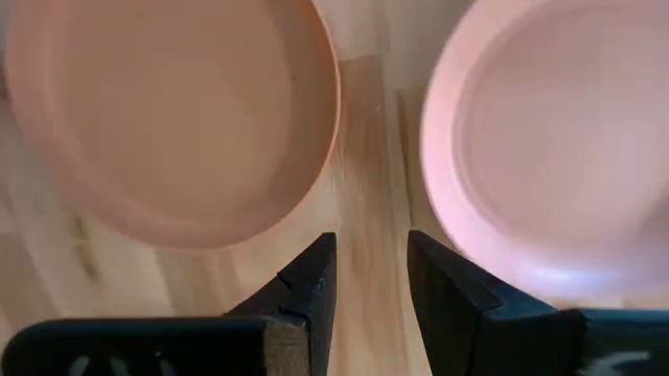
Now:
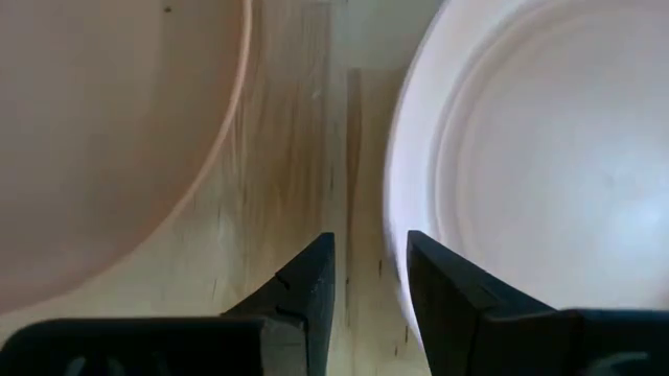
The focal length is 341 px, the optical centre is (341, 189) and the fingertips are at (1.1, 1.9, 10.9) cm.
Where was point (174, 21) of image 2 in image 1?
[297, 86]
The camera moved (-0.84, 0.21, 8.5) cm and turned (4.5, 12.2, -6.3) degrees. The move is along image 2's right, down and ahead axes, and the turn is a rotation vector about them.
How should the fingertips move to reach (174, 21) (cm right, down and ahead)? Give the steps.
In image 1: (297, 86)
Lens distortion: small
Corrected for the turn = (297, 86) rotated by (-4.5, -12.2, 6.3) degrees = (233, 102)
Disparity in y = 102 − 21 = 81 px
Pixels from centre = 102 − 189 = -87 px
Depth = (focal length × move down − pixels from centre × move ahead) / disparity = (341 × 0.21 − (-87) × 8.5) / 81 = (71.61 − (-739.5)) / 81 = 811.11 / 81 = 10.0 cm
Right of the camera = (x − centre x) × depth / focal length = (174 − 341) × 10.0 / 341 = -4.9 cm
Down from the camera = (y − centre y) × depth / focal length = (21 − 189) × 10.0 / 341 = -4.9 cm
Offset = (right, down, depth) − fingertips = (-4.9, -4.9, 10.0) − (1.1, 1.9, 10.9) = (-6.0, -6.8, -0.9) cm
Is that point where the fingertips would close? no
